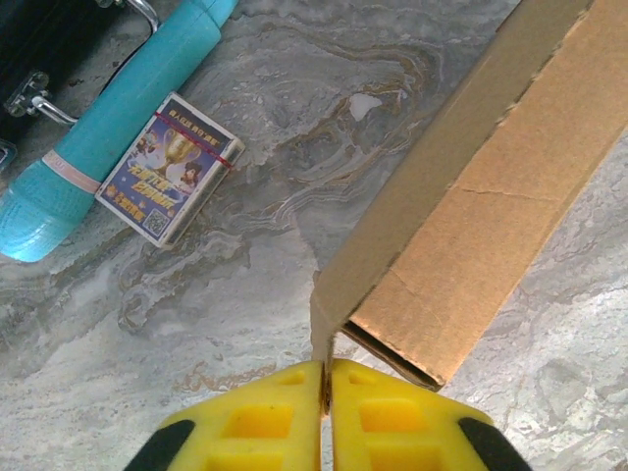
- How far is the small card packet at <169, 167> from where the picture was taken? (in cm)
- ~25.3 centimetres
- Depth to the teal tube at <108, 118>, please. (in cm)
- ~24.5 centimetres
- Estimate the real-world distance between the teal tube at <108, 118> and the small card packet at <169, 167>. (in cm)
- ~4.8 centimetres
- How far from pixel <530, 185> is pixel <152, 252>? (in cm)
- ~24.4 centimetres
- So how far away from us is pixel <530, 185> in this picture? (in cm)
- ~9.1 centimetres
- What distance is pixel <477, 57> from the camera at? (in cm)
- ~26.0 centimetres
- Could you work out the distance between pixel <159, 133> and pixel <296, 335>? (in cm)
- ~16.2 centimetres
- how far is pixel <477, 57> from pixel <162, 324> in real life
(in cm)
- ~28.2 centimetres
